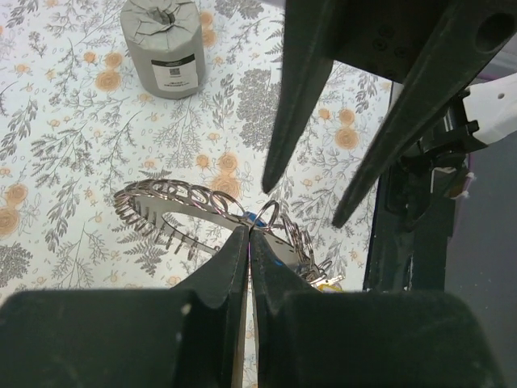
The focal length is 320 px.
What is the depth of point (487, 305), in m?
0.478
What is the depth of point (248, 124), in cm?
51.9
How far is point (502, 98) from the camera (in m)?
0.358
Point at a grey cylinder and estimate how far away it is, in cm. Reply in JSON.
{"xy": [160, 28], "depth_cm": 41.5}
